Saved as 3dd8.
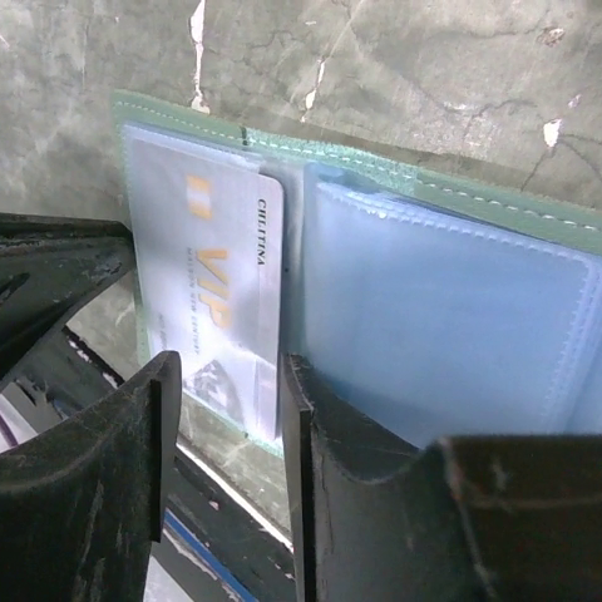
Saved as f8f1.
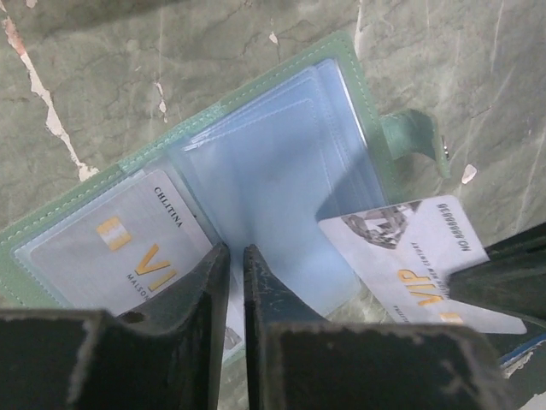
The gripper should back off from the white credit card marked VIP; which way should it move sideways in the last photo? left
